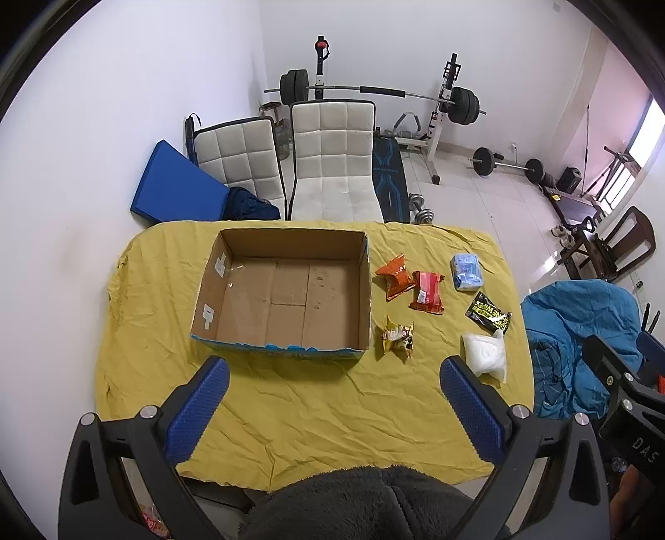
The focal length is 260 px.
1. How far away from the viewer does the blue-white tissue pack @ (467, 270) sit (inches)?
22.6 inches
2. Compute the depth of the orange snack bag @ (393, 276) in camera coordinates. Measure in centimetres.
55.4 centimetres
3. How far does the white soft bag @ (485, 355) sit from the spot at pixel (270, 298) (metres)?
0.484 metres
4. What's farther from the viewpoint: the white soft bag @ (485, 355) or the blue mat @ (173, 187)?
The blue mat
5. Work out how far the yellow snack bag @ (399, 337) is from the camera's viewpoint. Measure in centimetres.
47.9 centimetres
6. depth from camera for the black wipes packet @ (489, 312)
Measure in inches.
21.1 inches
